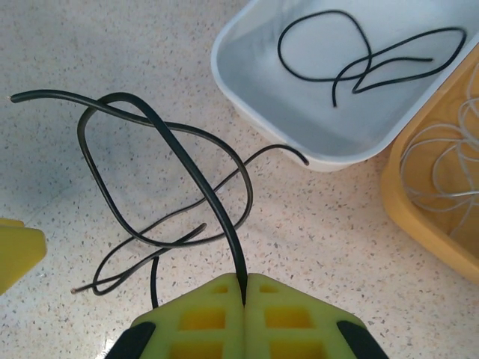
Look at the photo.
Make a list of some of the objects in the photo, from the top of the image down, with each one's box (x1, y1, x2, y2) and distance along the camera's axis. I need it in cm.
white plastic bin: [211, 0, 479, 171], 28.9 cm
orange plastic bin: [381, 44, 479, 284], 24.1 cm

